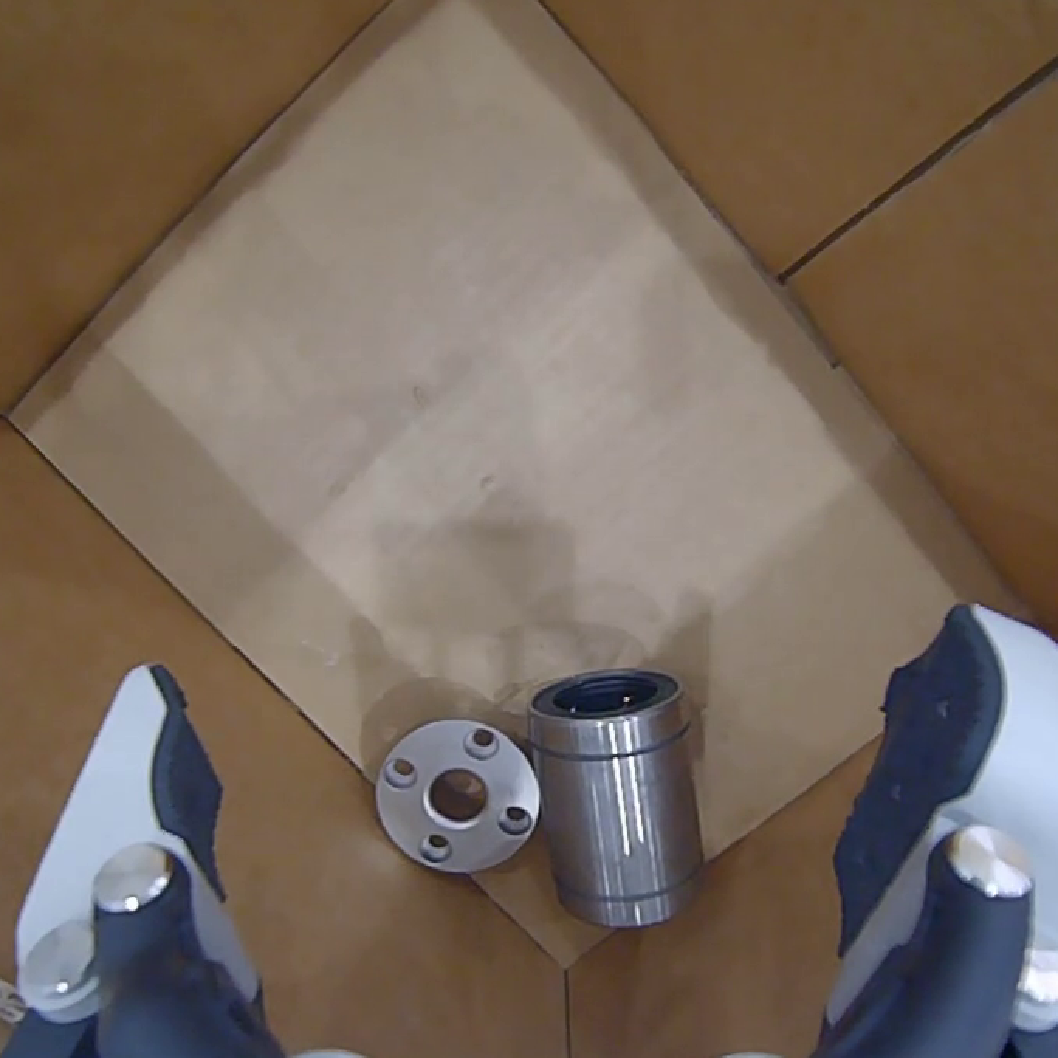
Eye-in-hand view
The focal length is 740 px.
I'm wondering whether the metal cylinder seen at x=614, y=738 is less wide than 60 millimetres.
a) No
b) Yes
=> b
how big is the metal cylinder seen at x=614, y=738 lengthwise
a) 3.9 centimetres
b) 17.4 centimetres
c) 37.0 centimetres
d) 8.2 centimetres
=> d
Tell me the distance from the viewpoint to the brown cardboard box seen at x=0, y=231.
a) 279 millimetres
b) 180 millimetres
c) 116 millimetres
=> b
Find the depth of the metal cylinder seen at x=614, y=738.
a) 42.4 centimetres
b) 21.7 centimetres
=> b
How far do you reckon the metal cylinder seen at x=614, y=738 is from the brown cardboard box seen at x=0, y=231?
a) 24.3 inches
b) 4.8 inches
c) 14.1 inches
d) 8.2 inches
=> d
